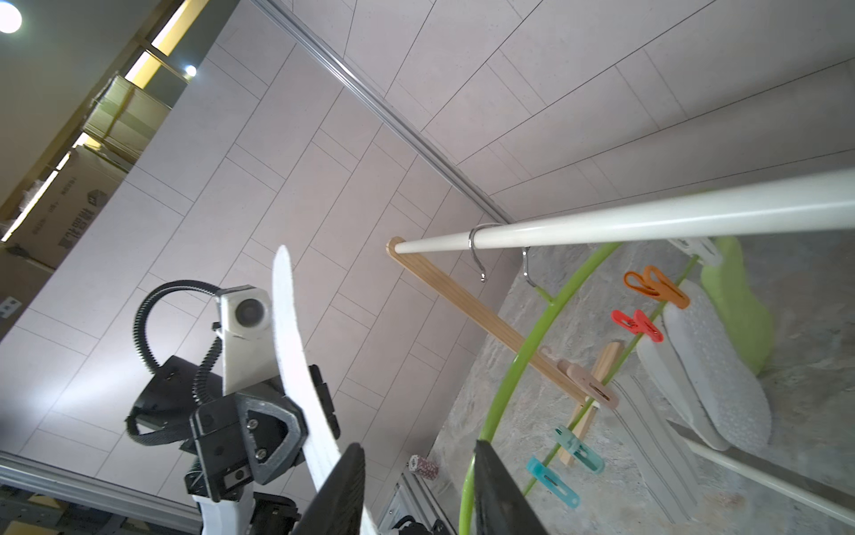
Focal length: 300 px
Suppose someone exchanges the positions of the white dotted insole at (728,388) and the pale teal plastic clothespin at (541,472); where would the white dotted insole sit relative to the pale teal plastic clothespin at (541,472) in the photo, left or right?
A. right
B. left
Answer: B. left
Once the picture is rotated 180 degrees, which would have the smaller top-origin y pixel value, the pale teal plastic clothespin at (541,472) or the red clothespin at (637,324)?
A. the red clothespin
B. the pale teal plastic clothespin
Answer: B. the pale teal plastic clothespin
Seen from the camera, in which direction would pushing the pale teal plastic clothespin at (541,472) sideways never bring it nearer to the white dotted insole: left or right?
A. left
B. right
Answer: A. left
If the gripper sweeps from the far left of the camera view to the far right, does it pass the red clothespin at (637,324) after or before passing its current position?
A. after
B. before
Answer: A. after
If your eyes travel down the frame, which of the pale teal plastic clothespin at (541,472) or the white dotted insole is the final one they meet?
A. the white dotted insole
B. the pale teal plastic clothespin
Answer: B. the pale teal plastic clothespin
